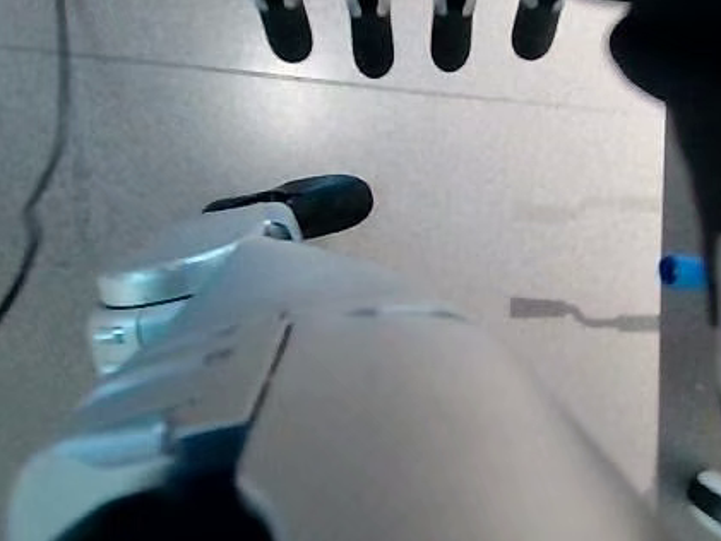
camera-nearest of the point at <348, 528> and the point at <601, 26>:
The point at <348, 528>
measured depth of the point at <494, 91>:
26 inches
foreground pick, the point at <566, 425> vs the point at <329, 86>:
The point at <566, 425>
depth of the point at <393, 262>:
25 inches
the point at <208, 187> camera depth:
24 inches
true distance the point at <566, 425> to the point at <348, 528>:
2 inches
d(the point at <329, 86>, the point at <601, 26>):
15 inches
